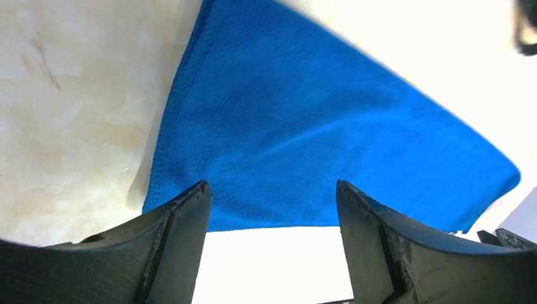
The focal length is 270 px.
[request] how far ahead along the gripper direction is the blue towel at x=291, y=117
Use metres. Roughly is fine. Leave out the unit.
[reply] 0.06
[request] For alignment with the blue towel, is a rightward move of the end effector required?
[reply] Yes
